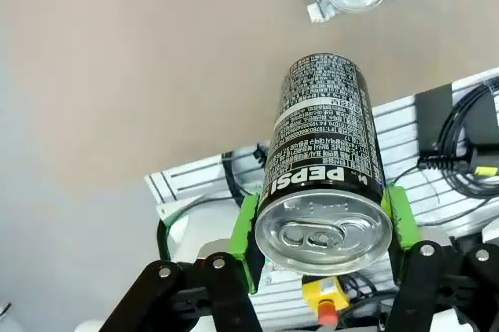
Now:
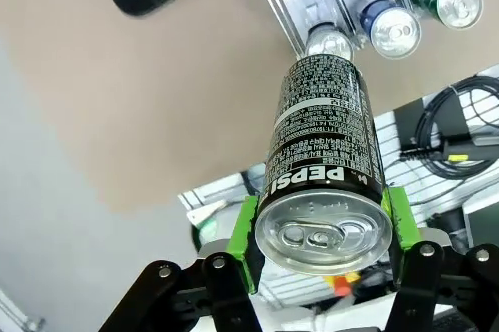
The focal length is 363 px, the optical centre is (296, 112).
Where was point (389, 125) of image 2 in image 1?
[408, 124]
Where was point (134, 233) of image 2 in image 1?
[110, 228]
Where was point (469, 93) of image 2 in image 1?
out of view
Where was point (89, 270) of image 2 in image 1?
[60, 261]
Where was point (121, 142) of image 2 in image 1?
[82, 101]
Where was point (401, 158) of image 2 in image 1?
[419, 166]
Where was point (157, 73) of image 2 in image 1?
[134, 15]
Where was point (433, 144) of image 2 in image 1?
[458, 153]
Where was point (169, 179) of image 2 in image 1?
[132, 154]
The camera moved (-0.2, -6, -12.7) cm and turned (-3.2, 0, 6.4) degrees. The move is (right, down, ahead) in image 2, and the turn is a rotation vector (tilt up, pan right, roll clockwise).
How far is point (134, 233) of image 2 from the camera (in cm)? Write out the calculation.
In image 1: (110, 228)
Lens distortion: too large to triangulate
Depth by eye ~ 190.3 cm
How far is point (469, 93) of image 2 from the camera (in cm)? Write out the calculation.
In image 1: out of view, so can't triangulate
Depth by eye ~ 66.1 cm
